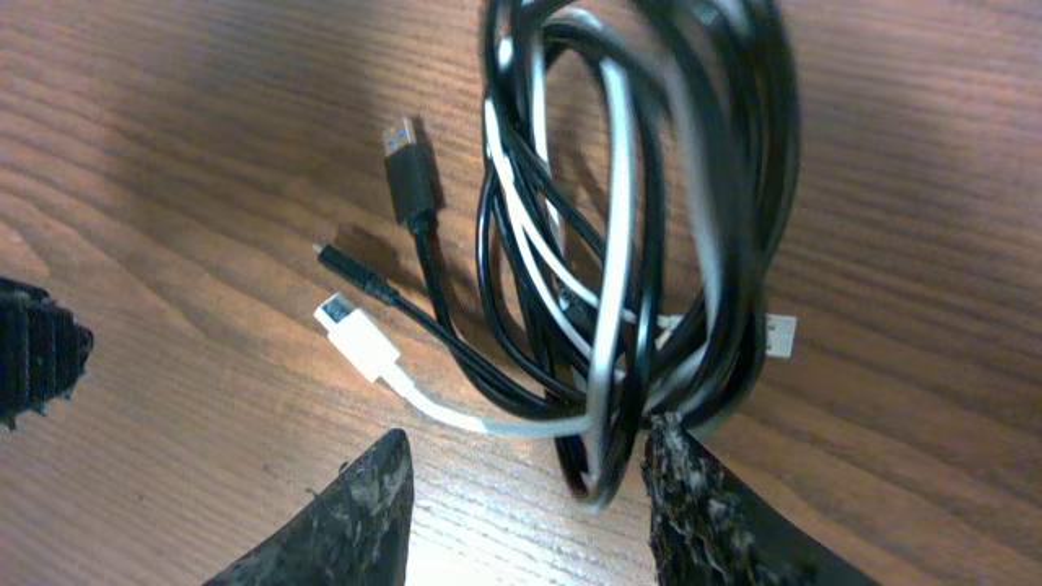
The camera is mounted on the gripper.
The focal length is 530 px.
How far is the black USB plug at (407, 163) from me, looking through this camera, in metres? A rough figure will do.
0.19
